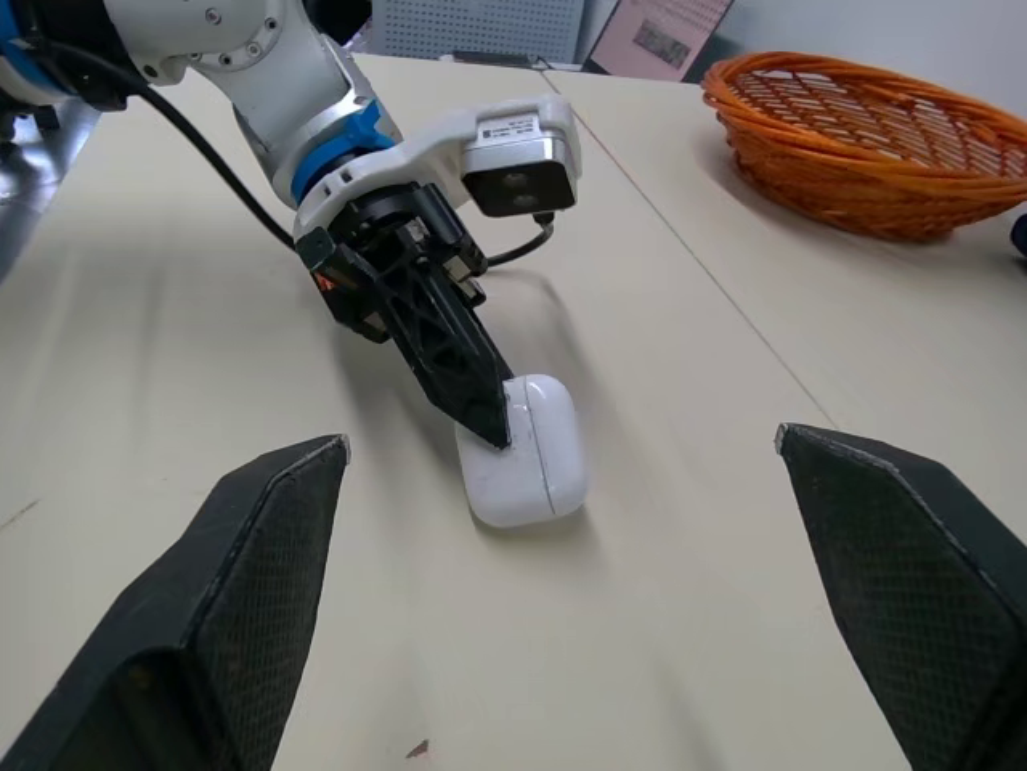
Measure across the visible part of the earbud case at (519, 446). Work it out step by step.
True span ≈ 5.1 cm
Edge pixels: (507, 382), (535, 522)
Span in pixels = sqrt((535 - 507)^2 + (522 - 382)^2) = 143 px
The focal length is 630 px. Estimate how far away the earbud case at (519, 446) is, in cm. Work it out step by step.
Distance = focal length * true span / span in pixels = 630 * 5.1 / 143 = 22.5 cm
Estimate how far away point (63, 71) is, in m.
0.230
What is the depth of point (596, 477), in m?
0.259
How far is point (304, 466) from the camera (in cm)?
8.5
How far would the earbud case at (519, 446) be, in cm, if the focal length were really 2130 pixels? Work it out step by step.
Distance = focal length * true span / span in pixels = 2130 * 5.1 / 143 = 76.0 cm
